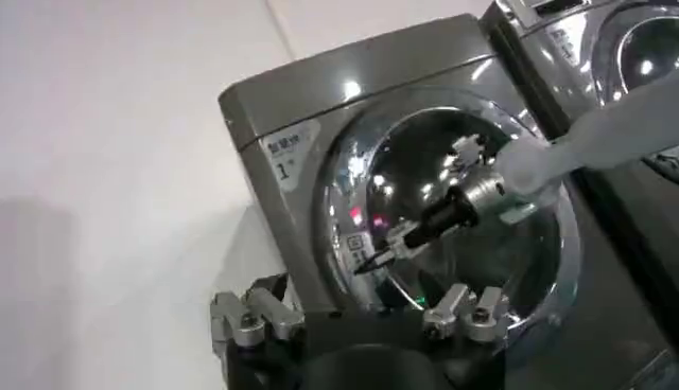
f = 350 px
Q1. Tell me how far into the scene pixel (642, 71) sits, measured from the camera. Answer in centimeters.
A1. 91.8 cm

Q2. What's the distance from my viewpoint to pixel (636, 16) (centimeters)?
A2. 93.5 cm

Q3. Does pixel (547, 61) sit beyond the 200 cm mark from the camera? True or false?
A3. false

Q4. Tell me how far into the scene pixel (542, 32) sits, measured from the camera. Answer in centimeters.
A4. 89.5 cm

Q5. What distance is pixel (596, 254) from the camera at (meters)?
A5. 0.769 m

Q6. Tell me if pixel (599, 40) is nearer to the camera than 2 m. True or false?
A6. true

